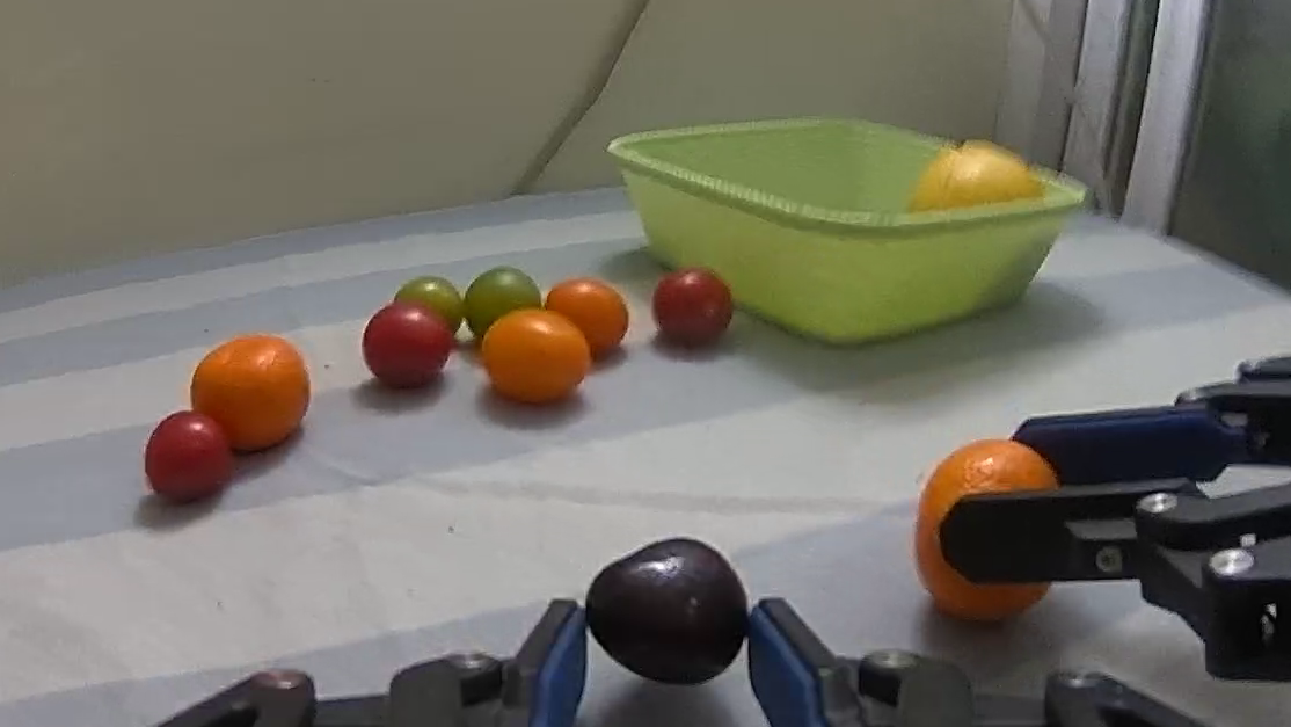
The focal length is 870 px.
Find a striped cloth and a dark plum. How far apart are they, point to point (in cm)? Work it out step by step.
Striped cloth: pixel (22, 620), depth ~ 17.2 cm
Dark plum: pixel (666, 609), depth ~ 14.6 cm
Offset in the image plane ~ 17.0 cm
Depth offset = 17.2 - 14.6 = 2.6 cm
Straight-line distance = sqrt(offset in the image plane**2 + depth offset**2) = sqrt(17.0**2 + 2.6**2) = 17.2 cm
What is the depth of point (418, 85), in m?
0.483
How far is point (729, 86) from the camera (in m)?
0.580
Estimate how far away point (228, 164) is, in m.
0.448
